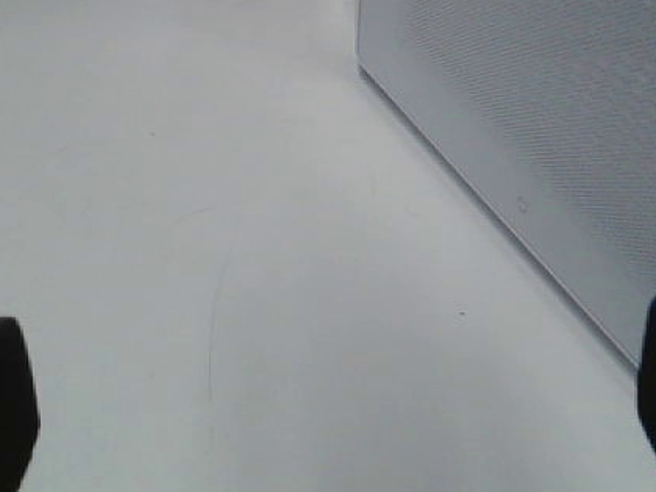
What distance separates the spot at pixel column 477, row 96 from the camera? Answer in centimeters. 42.0 cm
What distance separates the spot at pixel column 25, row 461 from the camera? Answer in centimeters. 12.2 cm
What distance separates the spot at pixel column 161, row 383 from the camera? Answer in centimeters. 39.4 cm
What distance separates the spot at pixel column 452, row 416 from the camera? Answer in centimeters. 38.3 cm
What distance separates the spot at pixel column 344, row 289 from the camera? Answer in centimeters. 42.7 cm
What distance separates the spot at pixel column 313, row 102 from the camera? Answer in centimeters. 51.9 cm
